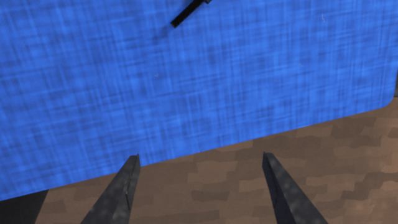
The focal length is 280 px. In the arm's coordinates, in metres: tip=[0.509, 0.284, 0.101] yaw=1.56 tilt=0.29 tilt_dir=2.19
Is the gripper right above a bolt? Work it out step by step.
Bolt: at (188, 12)
Spot straight below the gripper: (164, 86)
Error right in the picture ≈ 0.024 m
Error up in the picture ≈ 0.071 m
Picture right, in the arm's axes = (cos(yaw), sin(yaw)) = (cos(1.56), sin(1.56)) = (0.011, 1.000)
Picture up, in the arm's axes = (-sin(yaw), cos(yaw)) = (-1.000, 0.011)
Move = error right × picture right + error up × picture up = 0.024 × (0.011, 1.000) + 0.071 × (-1.000, 0.011) = (-0.071, 0.025) m
Target = tip + move = (0.509, 0.284) + (-0.071, 0.025) = (0.438, 0.309) m
Distance to move = √((-0.071)² + 0.025²) = 0.075 m
Lined up (within 0.02 m)? 0.075 ≥ 0.02, so no
